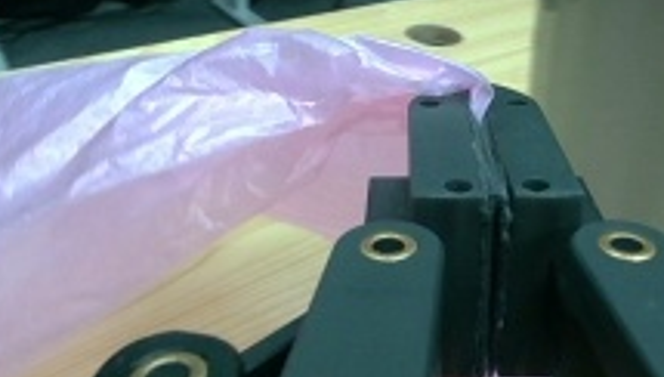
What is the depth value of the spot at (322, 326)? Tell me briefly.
6.4 cm.
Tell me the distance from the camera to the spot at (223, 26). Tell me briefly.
It's roughly 220.9 cm from the lens.
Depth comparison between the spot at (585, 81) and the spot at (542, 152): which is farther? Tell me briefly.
The spot at (585, 81), I'd say.
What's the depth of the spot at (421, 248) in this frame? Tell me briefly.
Depth: 7.4 cm.
